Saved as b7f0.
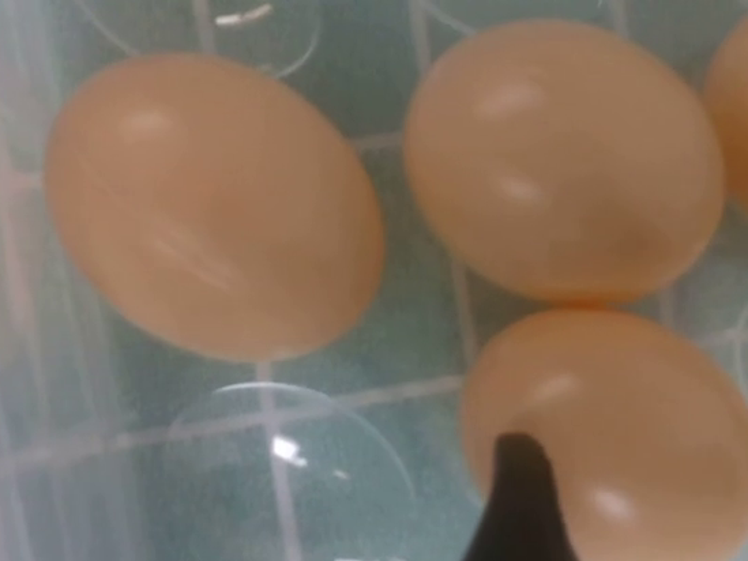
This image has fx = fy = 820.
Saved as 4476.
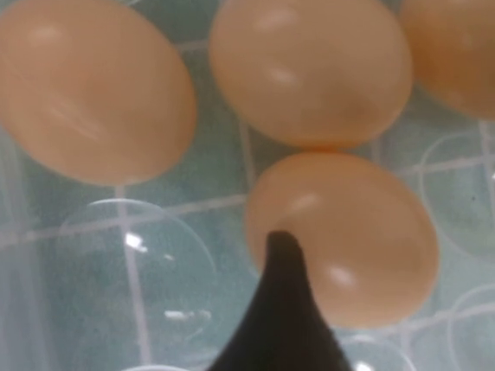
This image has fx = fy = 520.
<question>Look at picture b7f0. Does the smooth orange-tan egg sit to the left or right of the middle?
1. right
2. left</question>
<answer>2.</answer>
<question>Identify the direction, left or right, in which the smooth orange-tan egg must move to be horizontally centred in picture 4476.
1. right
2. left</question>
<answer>1.</answer>
